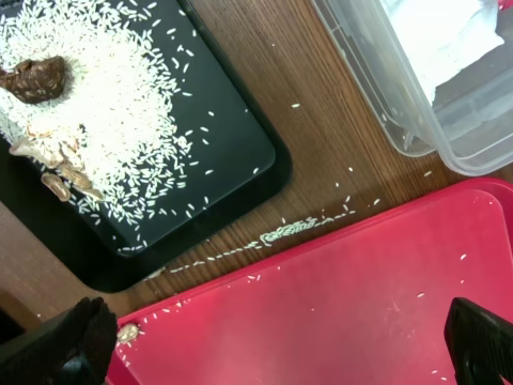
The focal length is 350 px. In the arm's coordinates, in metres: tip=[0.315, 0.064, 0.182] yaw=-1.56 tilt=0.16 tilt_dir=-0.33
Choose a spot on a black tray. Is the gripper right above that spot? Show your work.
Black tray: pixel (248, 148)
Where the gripper would land: (267, 163)
Offset right in the picture ≈ -0.015 m
Offset up in the picture ≈ 0.012 m
Picture right, in the arm's axes = (cos(yaw), sin(yaw)) = (cos(-1.56), sin(-1.56)) = (0.011, -1.000)
Picture up, in the arm's axes = (-sin(yaw), cos(yaw)) = (1.000, 0.011)
Move = offset right × picture right + offset up × picture up = -0.015 × (0.011, -1.000) + 0.012 × (1.000, 0.011) = (0.012, 0.015) m
Target = tip + move = (0.315, 0.064) + (0.012, 0.015) = (0.327, 0.079) m
Length of the move = √(0.012² + 0.015²) = 0.019 m
Lined up (within 0.02 m)? 0.019 < 0.02, so yes
